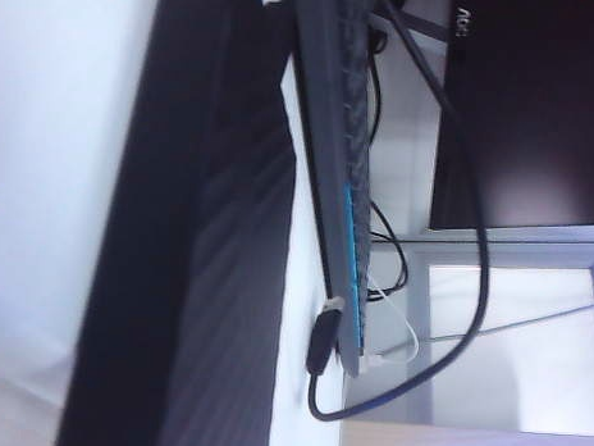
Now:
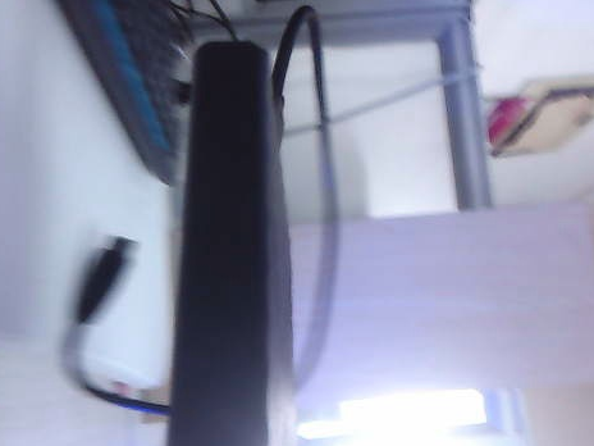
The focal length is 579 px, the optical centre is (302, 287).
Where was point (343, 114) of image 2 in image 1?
[498, 327]
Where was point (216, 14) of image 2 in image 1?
[388, 235]
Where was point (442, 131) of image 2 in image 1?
out of view
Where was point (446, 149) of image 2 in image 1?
out of view
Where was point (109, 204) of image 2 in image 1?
[321, 391]
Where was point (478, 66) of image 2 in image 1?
out of view
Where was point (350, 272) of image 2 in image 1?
out of view
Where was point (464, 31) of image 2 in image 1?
out of view
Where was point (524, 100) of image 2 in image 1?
out of view
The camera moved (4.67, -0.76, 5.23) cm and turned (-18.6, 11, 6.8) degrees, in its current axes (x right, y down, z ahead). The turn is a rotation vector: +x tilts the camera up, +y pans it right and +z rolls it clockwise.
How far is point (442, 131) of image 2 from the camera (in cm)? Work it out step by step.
Same point in image 1: out of view, so can't triangulate
Depth ≈ 76.0 cm
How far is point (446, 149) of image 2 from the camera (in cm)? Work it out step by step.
Same point in image 1: out of view, so can't triangulate
Depth ≈ 75.7 cm
